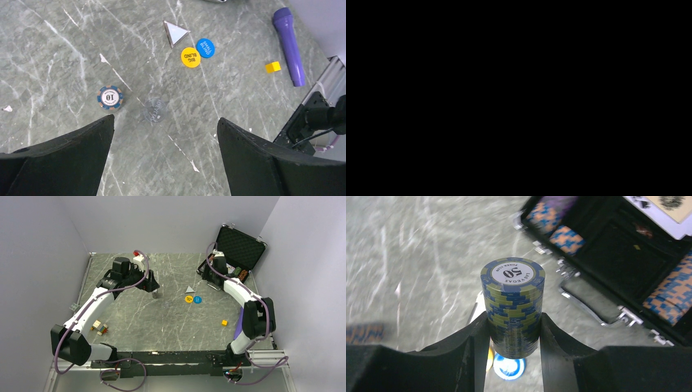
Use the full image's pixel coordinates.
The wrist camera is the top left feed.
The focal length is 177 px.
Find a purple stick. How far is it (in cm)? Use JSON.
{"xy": [289, 34], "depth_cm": 50.5}
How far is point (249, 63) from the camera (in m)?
0.481
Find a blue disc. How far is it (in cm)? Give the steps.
Location: (205, 47)
Edge pixels: (200, 38), (211, 56)
Apparent span = √((211 − 200)² + (56 − 38)²) = 21 px
Real span ≈ 5.1 cm
Depth = focal length × real span ÷ apparent span = 177 × 5.1 ÷ 21 = 43.0 cm
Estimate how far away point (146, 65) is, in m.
0.384
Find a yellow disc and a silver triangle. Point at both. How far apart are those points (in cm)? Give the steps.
Yellow disc: at (190, 57), depth ≈ 41.8 cm
Silver triangle: at (175, 32), depth ≈ 41.2 cm
Offset in the image plane ≈ 6.7 cm
Depth offset = 41.8 − 41.2 = 0.6 cm
Straight-line distance = √(offset in the image plane² + depth offset²) = √(6.7² + 0.6²) = 6.7 cm
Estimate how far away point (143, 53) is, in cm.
38.5
